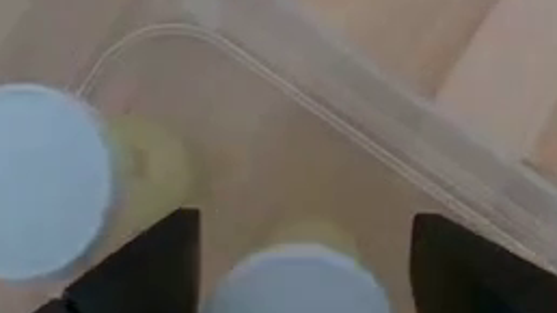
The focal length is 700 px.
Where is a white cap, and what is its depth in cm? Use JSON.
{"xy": [22, 165], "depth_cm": 8.9}
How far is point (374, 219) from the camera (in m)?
0.147
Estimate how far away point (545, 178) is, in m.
0.144
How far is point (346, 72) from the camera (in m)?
0.148
